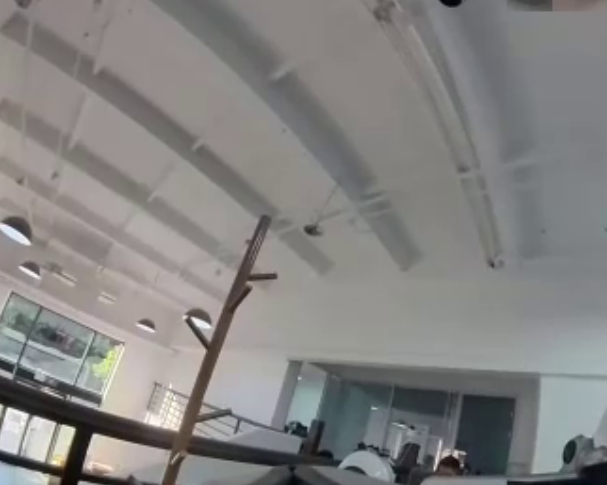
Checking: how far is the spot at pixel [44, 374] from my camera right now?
Depth: 14.1 feet.

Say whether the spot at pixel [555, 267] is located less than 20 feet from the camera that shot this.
yes

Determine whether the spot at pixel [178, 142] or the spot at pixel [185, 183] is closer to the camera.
The spot at pixel [178, 142], by the look of it.

